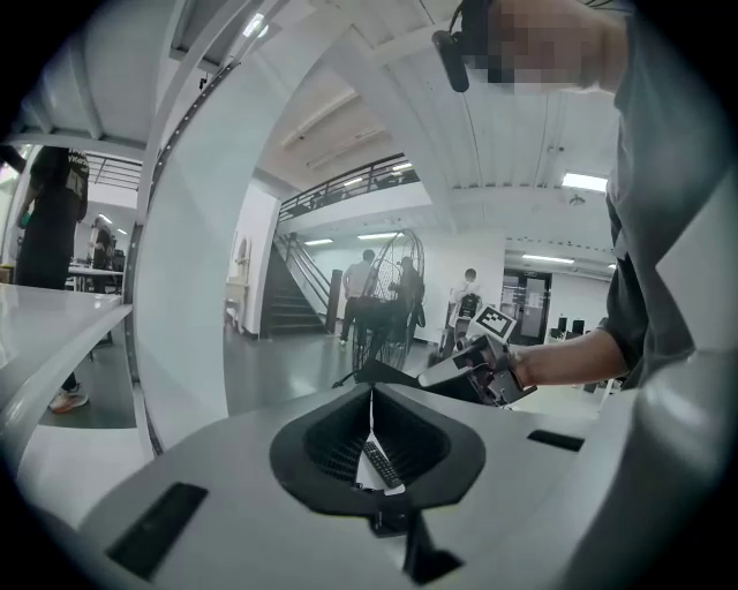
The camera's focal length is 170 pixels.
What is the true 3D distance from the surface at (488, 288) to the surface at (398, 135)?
286 centimetres
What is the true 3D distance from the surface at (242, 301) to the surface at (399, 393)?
306 centimetres
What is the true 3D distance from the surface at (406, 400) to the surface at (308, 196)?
551 centimetres
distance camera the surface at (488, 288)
284 centimetres
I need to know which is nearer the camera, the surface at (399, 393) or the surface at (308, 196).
The surface at (399, 393)
